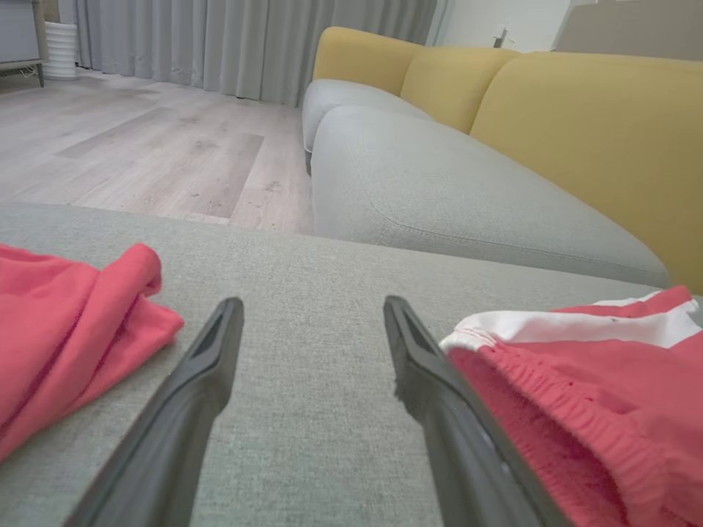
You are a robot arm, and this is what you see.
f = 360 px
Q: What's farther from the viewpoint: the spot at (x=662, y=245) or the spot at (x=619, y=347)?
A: The spot at (x=662, y=245)
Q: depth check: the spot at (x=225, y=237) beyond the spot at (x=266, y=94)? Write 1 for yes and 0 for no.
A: 0
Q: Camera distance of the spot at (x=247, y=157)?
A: Around 67.4 inches
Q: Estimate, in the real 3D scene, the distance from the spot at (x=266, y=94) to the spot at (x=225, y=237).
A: Around 137.0 inches
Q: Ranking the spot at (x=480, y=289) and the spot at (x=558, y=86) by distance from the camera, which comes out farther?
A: The spot at (x=558, y=86)
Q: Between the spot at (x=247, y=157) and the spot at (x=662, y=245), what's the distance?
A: Around 61.1 inches
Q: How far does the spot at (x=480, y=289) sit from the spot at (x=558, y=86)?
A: Around 42.2 inches
